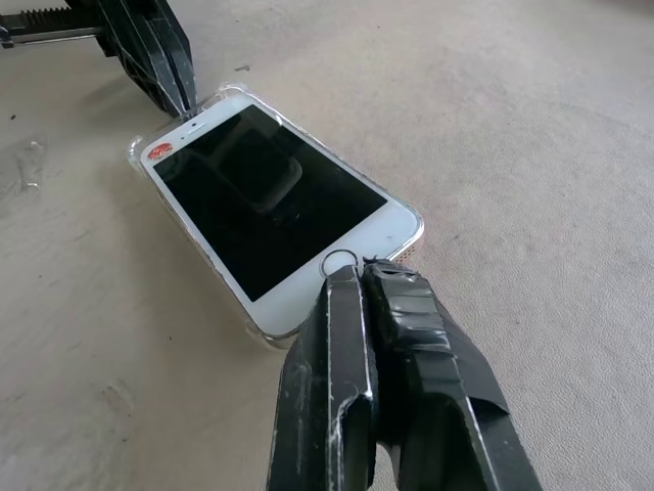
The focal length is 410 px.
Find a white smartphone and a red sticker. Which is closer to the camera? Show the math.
White smartphone: at (278, 214), depth: about 13.9 cm
Red sticker: at (165, 148), depth: about 17.6 cm
Compare the depths: 13.9 < 17.6
Closer to the camera: white smartphone
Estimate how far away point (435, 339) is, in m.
0.064
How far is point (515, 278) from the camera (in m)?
0.124
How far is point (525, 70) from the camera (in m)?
0.179
